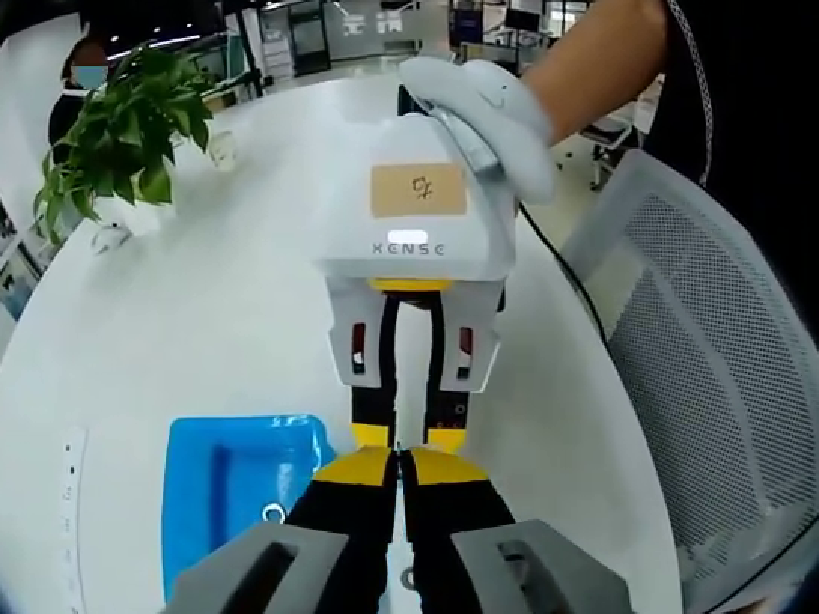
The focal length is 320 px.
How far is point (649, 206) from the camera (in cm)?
23.0
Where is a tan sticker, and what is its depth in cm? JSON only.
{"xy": [407, 190], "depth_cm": 8.0}
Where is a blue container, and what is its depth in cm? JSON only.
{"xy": [238, 473], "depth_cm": 20.1}
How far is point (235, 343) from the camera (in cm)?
28.5
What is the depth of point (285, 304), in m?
0.314
